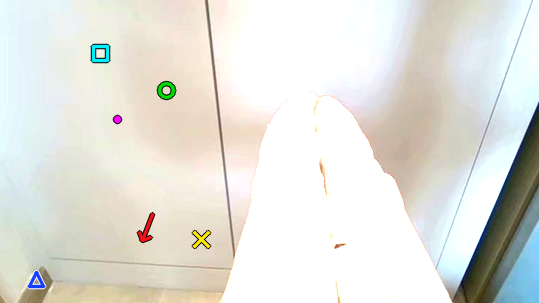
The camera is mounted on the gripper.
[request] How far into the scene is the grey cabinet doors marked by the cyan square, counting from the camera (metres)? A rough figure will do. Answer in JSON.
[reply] {"result_m": 0.74}
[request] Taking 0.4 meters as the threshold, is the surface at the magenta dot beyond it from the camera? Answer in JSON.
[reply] {"result": true}
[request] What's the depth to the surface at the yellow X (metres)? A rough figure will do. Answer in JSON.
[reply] {"result_m": 1.07}
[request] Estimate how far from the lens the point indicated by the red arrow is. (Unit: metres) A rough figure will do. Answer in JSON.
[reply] {"result_m": 1.10}
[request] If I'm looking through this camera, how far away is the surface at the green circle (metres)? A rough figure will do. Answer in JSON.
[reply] {"result_m": 0.79}
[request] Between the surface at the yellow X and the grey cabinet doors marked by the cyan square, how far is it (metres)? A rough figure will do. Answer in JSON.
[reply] {"result_m": 0.50}
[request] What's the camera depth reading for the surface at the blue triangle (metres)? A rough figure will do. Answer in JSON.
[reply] {"result_m": 1.19}
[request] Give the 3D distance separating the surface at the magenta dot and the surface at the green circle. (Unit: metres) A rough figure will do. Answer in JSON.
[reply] {"result_m": 0.12}
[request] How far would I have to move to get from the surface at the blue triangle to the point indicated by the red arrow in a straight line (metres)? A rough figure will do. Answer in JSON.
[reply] {"result_m": 0.33}
